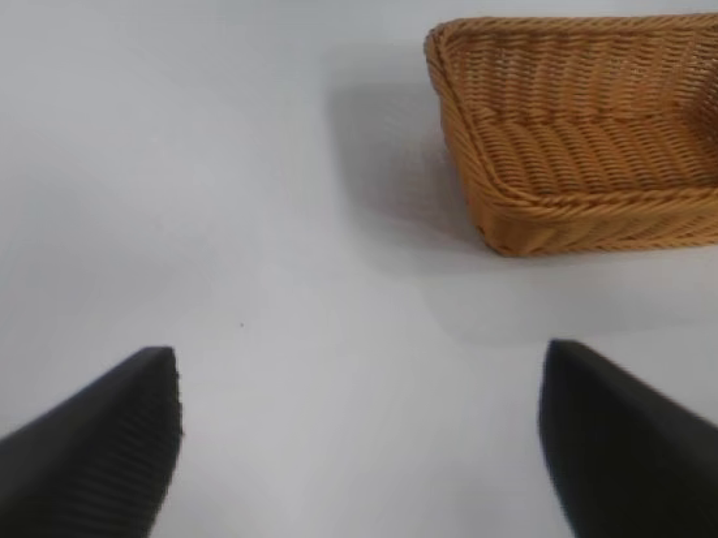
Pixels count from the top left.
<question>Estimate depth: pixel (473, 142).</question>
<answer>That's 41.9 cm.</answer>
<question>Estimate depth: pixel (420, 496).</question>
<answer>That's 36.6 cm.</answer>
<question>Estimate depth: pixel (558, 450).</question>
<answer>That's 11.6 cm.</answer>
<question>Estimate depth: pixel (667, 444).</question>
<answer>That's 8.2 cm.</answer>
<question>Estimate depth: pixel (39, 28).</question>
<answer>That's 57.4 cm.</answer>
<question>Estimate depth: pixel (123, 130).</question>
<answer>That's 51.1 cm.</answer>
